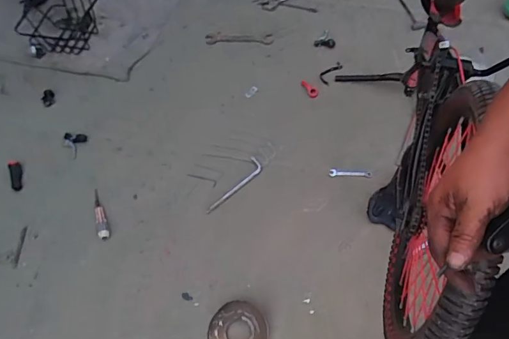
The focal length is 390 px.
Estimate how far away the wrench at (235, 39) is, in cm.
164.5
